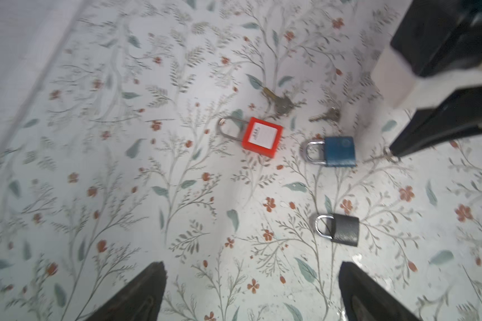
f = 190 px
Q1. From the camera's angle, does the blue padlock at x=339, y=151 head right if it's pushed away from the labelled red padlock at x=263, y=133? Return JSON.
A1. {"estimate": "yes"}

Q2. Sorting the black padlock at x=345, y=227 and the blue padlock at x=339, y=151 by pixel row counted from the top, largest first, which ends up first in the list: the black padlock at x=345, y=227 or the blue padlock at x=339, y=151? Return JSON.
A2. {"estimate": "the black padlock"}

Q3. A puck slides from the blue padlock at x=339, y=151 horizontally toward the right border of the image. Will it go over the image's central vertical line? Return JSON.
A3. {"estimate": "no"}

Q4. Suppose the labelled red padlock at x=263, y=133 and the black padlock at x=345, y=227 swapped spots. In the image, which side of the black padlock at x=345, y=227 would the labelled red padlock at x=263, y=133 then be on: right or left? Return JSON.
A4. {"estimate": "right"}

